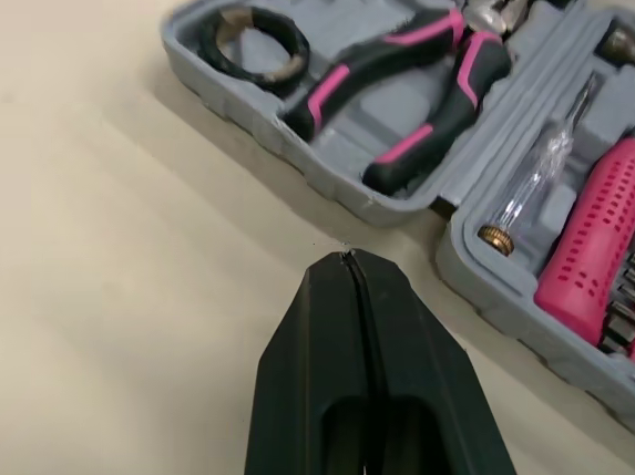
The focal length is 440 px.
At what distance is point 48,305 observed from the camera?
0.124 metres

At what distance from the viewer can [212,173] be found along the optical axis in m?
0.152

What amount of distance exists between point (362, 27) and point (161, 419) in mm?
169

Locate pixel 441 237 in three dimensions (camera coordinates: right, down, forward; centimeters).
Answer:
(4.4, 0.0, 15.7)

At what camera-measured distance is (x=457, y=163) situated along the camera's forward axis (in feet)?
0.504

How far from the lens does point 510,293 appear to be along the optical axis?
0.132 m

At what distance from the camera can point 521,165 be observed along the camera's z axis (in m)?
0.160

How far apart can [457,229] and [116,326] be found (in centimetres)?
10.7

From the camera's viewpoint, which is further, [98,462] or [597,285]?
[597,285]

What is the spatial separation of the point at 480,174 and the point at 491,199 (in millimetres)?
11

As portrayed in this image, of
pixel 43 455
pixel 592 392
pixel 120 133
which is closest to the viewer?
pixel 43 455

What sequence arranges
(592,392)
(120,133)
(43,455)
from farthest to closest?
(120,133)
(592,392)
(43,455)

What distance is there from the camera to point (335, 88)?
0.161m

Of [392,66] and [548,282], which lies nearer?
[548,282]

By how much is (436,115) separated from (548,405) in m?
0.105

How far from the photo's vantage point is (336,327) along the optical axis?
0.067 metres

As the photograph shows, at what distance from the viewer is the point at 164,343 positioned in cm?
12.4

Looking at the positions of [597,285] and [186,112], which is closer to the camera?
[597,285]

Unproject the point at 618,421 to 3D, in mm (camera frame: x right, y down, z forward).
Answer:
(92, 56, 134)

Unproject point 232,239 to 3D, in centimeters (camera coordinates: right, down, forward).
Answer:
(-2.8, 0.1, 14.2)

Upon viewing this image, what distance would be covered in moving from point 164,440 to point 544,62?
20.8 centimetres

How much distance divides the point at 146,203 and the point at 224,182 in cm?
2.6

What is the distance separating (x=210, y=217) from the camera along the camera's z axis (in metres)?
0.144
